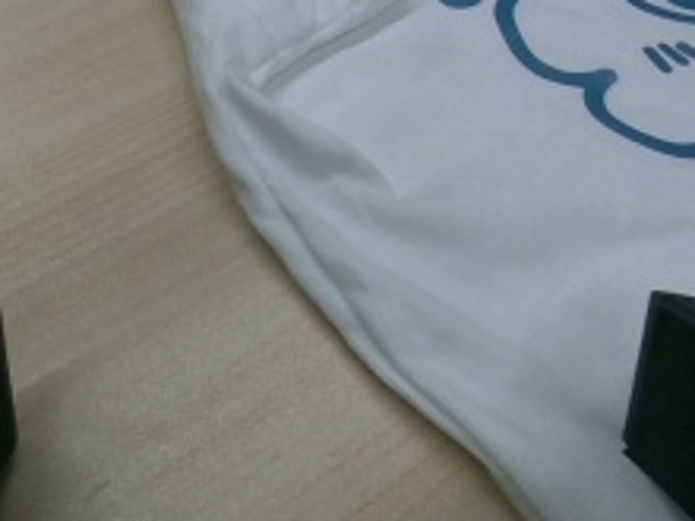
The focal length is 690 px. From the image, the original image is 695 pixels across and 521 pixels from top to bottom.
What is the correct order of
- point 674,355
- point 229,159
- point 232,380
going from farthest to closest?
point 229,159
point 232,380
point 674,355

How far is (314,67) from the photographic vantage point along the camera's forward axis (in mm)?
140

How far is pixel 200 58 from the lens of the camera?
13.1 centimetres

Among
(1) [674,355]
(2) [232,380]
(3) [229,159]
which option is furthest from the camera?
(3) [229,159]

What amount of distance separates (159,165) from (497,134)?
0.064 m

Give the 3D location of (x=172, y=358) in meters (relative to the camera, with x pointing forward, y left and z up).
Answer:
(0.104, 0.027, -0.015)

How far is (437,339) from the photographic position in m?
0.109

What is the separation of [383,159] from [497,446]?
56mm

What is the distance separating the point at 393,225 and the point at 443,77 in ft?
0.128

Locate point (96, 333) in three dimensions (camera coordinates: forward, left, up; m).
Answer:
(0.104, 0.040, -0.011)

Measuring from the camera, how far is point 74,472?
92mm

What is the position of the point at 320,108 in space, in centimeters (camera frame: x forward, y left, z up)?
(13.5, 0.6, 3.0)

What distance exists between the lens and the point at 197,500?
9.3 centimetres

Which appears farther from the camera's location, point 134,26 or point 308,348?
point 134,26

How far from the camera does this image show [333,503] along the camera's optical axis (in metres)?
0.095

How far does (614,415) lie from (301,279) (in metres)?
0.051

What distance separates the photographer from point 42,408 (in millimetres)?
97

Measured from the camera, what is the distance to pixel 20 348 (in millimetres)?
102

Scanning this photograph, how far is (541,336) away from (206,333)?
0.052 m

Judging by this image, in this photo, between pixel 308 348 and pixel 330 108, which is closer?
pixel 308 348

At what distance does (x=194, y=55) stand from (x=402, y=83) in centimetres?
4.2

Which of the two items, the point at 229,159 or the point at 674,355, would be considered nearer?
the point at 674,355

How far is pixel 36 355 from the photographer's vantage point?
101 mm
